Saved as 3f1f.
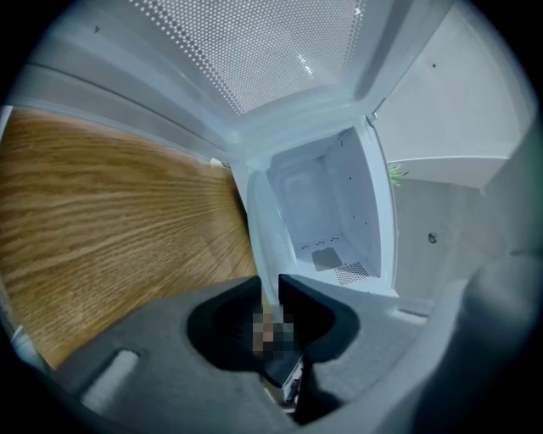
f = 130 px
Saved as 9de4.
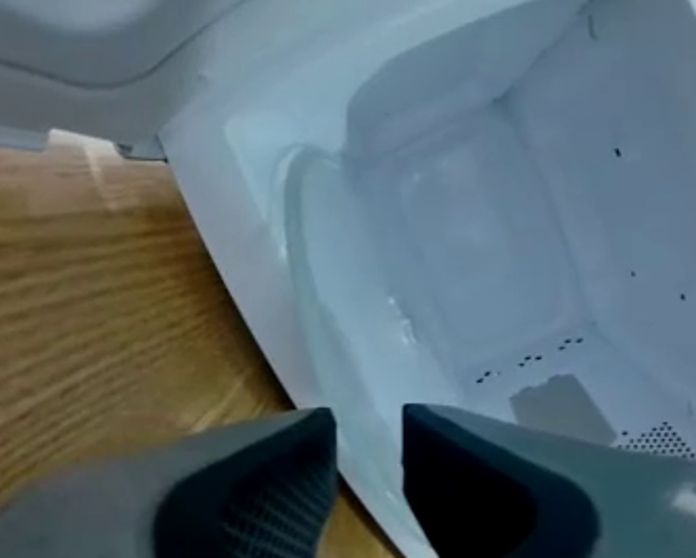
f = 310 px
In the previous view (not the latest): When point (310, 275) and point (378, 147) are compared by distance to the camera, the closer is point (378, 147).
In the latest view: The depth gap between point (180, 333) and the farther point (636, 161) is 3.1 cm.
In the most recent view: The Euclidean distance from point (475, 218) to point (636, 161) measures 18.8 cm.
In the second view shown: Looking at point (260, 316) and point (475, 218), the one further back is point (475, 218).
